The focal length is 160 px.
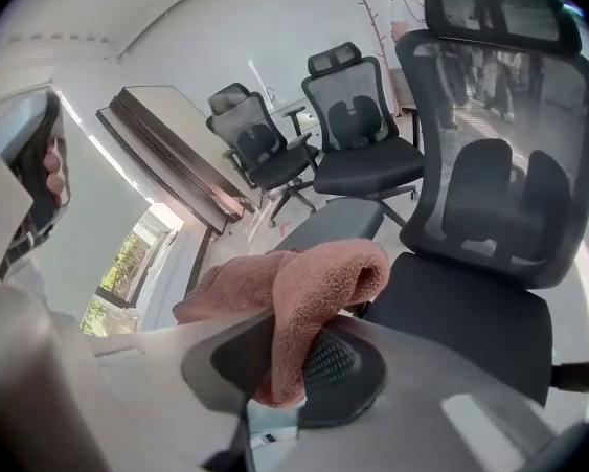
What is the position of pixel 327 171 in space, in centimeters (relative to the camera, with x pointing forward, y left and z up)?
(75.0, -16.8, 32.5)

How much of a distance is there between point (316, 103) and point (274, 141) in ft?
1.798

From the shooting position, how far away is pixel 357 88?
0.724 m

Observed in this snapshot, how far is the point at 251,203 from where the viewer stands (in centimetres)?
169.8

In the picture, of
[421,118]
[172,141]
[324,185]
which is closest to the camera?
[421,118]

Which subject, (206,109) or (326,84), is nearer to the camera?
(326,84)

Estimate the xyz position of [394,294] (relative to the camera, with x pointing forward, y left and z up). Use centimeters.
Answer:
(36.4, -26.2, -15.5)

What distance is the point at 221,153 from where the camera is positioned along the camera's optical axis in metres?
1.556

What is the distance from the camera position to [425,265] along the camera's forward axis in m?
0.365

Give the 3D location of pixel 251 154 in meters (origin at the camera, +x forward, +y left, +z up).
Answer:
(1.300, 0.386, 0.731)

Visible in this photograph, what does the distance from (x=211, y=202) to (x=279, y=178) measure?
104.3 cm

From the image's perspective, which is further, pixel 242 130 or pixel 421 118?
pixel 242 130

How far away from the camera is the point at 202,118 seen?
1.523 metres

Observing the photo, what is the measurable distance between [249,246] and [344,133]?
46.83 inches

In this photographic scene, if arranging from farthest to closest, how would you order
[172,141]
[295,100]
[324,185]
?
1. [295,100]
2. [172,141]
3. [324,185]

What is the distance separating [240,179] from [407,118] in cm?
251.8

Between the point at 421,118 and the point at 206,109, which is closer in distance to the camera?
the point at 421,118

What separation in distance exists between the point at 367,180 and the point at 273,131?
1071 millimetres

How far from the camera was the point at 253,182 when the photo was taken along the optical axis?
1.208 meters

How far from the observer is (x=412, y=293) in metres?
0.341

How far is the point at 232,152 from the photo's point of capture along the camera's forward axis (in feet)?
3.098

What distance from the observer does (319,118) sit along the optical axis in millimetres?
900

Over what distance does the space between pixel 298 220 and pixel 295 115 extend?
0.837m
